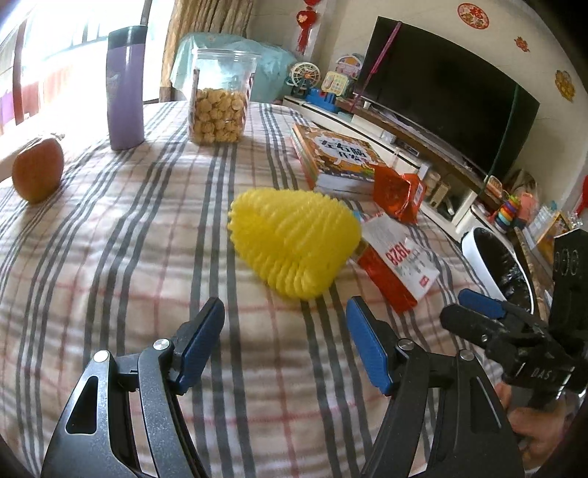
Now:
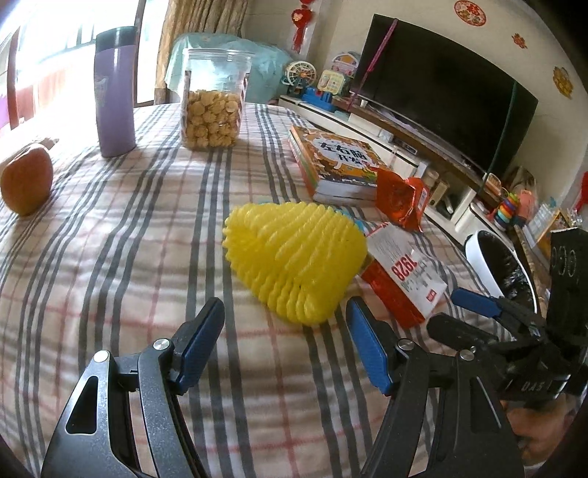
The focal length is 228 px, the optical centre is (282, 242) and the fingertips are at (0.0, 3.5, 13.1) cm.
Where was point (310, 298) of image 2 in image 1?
[307, 272]
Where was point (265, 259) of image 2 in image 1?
[266, 237]
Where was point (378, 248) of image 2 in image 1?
[373, 235]
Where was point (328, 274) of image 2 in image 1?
[324, 251]
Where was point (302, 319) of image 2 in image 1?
[299, 293]
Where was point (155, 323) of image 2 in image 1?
[162, 297]
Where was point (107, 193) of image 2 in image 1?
[117, 182]
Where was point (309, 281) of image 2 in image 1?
[306, 254]
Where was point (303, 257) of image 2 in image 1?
[300, 233]
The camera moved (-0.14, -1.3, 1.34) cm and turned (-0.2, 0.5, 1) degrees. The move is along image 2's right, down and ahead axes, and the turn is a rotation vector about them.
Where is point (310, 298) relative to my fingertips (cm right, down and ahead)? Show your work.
In image 1: (307, 272)
Lens distortion: small
Without the rotation = (307, 272) rotated by (0.2, -0.5, -1) degrees = (305, 271)
Disparity in y = 271 - 298 = -27 px
Pixels from centre = 271 - 242 = 29 px
Depth = (focal length × move down - pixels from centre × move ahead) / disparity = (228 × (-1.3) - 29 × 1.34) / (-27) = (-296.4 - 38.86) / (-27) = -335.26 / (-27) = 12.4 cm
Right of the camera = (x - centre x) × depth / focal length = (310 - 282) × 12.4 / 228 = 1.5 cm
Down from the camera = (y - centre y) × depth / focal length = (298 - 242) × 12.4 / 228 = 3.0 cm
From the fingertips = (right, down, depth) - fingertips = (1.5, 3.0, 12.4) - (0.0, 3.5, 13.1) = (1.5, -0.5, -0.7) cm
Would the fingertips close on that exact spot? yes
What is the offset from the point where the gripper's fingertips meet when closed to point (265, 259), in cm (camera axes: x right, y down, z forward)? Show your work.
In image 1: (266, 237)
Lens distortion: small
Without the rotation = (266, 237) rotated by (0.2, -0.5, -1) degrees = (264, 236)
Disparity in y = 236 - 259 = -23 px
Pixels from centre = 236 - 242 = -6 px
Depth = (focal length × move down - pixels from centre × move ahead) / disparity = (228 × (-1.3) - (-6) × 1.34) / (-23) = (-296.4 - (-8.04)) / (-23) = -288.36 / (-23) = 12.5 cm
Right of the camera = (x - centre x) × depth / focal length = (265 - 282) × 12.5 / 228 = -0.9 cm
Down from the camera = (y - centre y) × depth / focal length = (259 - 242) × 12.5 / 228 = 0.9 cm
From the fingertips = (right, down, depth) - fingertips = (-0.9, 0.9, 12.5) - (0.0, 3.5, 13.1) = (-0.9, -2.6, -0.6) cm
Would the fingertips close on that exact spot? no
